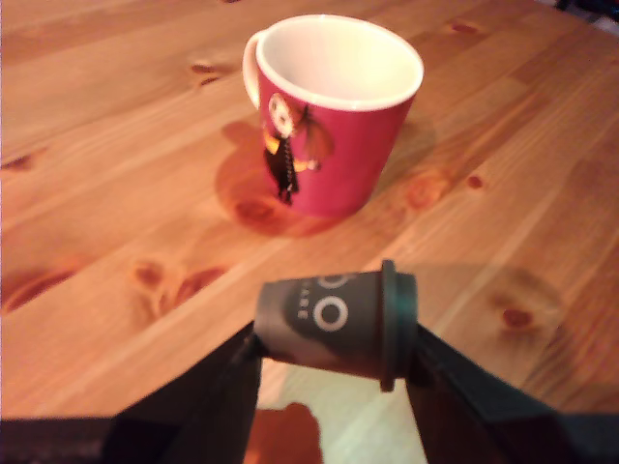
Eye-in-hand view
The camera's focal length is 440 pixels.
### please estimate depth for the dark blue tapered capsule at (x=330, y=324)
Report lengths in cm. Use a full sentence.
The dark blue tapered capsule at (x=330, y=324) appears at a camera distance of 11 centimetres.

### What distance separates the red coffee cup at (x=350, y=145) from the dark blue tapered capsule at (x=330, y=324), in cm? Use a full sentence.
From the red coffee cup at (x=350, y=145) to the dark blue tapered capsule at (x=330, y=324) it is 12 centimetres.

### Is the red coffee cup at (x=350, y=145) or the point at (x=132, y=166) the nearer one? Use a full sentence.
Of the point at (x=132, y=166) and the red coffee cup at (x=350, y=145), the one nearer the lens is the red coffee cup at (x=350, y=145).

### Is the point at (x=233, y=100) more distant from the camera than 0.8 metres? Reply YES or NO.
NO.

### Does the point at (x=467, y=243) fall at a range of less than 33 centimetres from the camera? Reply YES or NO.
YES.

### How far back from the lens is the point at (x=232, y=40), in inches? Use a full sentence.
The estimated depth of the point at (x=232, y=40) from the camera is 15 inches.

